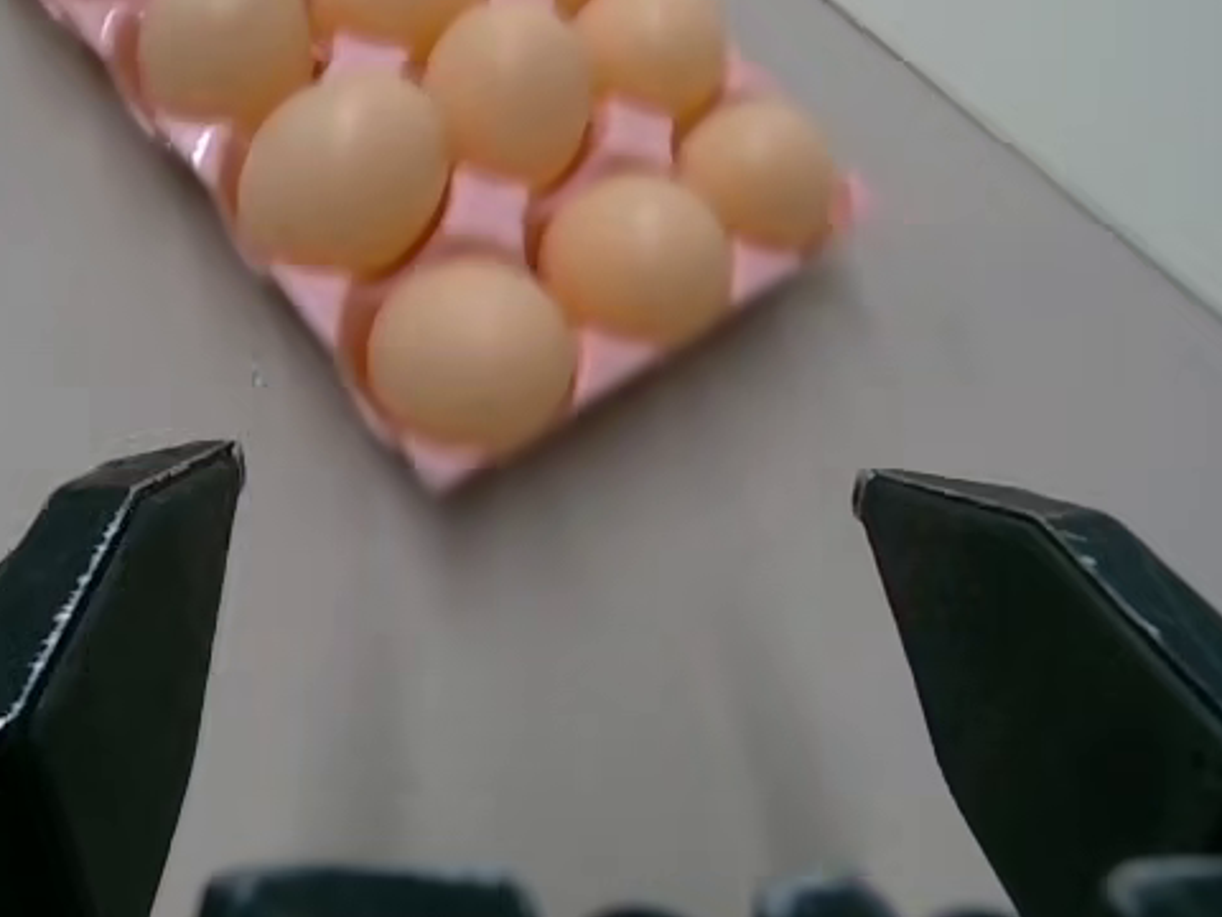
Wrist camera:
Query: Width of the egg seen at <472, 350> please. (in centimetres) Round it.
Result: 4 cm wide.
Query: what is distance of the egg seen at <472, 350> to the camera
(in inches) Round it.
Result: About 7 in from the camera.
